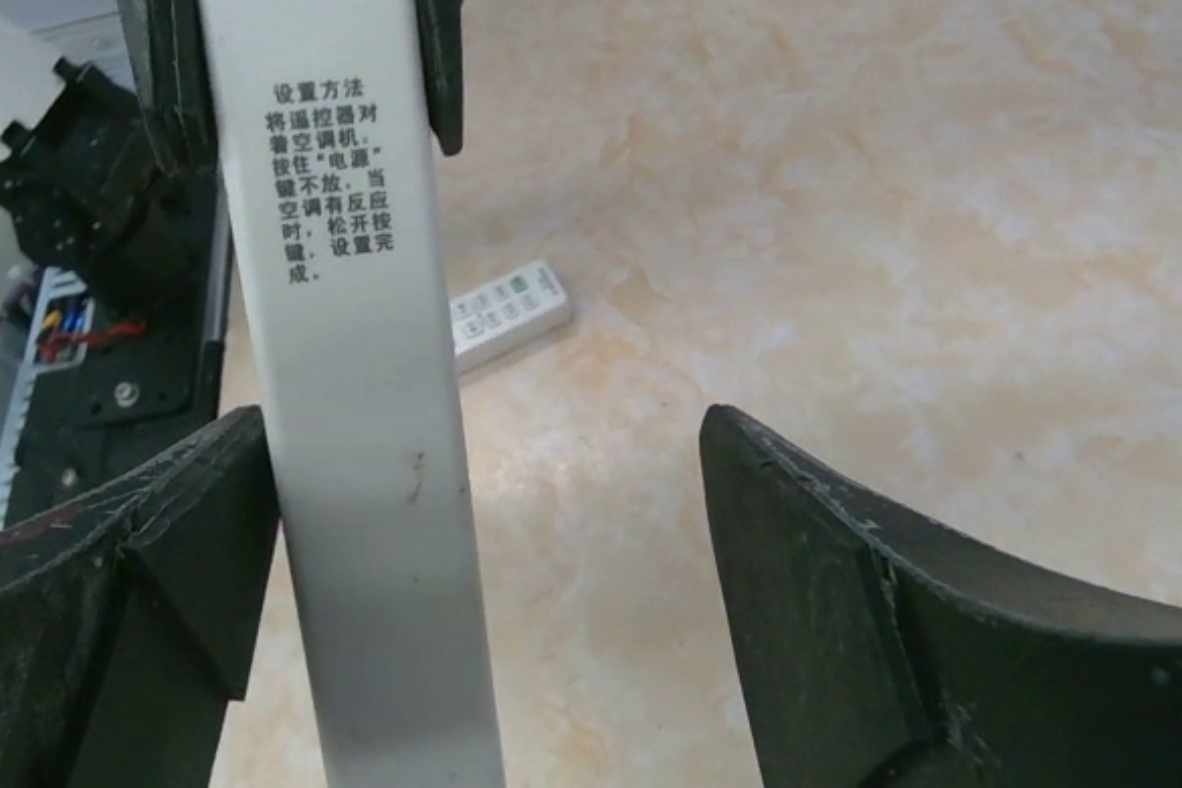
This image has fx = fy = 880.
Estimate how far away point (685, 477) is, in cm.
42.5
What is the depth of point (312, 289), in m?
0.116
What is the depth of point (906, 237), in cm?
47.9
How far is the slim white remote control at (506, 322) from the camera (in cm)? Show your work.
Physical span ≈ 3.9 cm
Endpoints: (488, 284), (518, 345)
Span in pixels = √((518 - 488)² + (345 - 284)²) = 68 px
Distance = focal length × physical span / span in pixels = 880 × 3.9 / 68 = 50.5 cm
